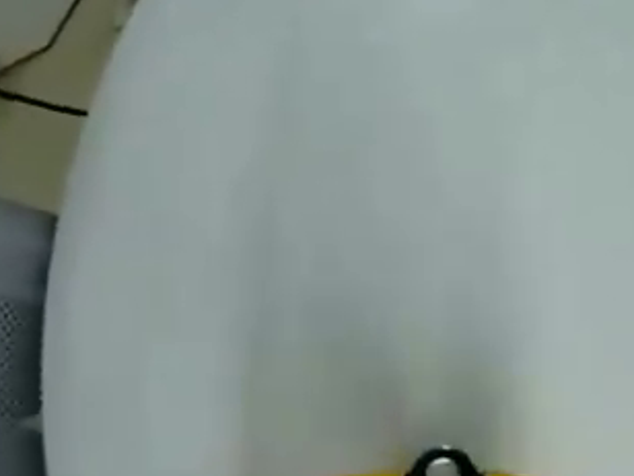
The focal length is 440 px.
Operator: Does pixel <116, 258> lie farther from the camera than pixel <245, 36>? True or false?
Robot: false
Operator: Is pixel <437, 266> out past 0.3 metres from the camera? True or false?
Robot: false
Operator: camera to pixel <404, 351> distance pls
Measure in m. A rough figure will do. Digits only.
Robot: 0.13
Operator: does pixel <283, 394> sit further than 0.2 metres away from the lens
True or false?
Robot: false
Operator: What depth does the camera see pixel <488, 460> at (m)? A rough figure will do. Digits only.
Robot: 0.11
